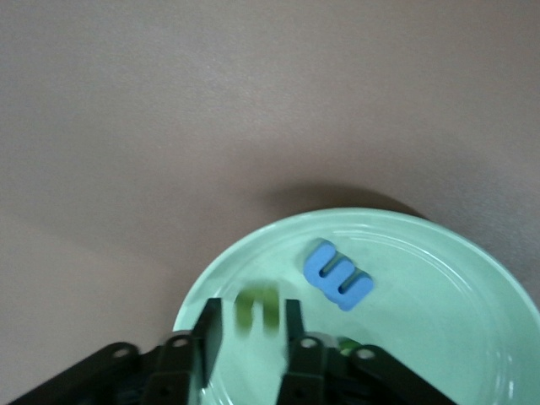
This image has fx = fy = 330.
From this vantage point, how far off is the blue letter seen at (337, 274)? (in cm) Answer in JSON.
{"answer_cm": 17.8}
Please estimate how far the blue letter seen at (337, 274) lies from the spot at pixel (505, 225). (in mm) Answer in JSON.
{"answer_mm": 94}
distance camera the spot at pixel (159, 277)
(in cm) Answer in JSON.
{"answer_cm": 20.4}
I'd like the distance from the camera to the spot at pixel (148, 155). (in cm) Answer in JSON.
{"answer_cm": 19.0}
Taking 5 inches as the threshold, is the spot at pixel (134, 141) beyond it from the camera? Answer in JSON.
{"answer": true}
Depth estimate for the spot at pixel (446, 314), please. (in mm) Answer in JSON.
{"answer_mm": 182}
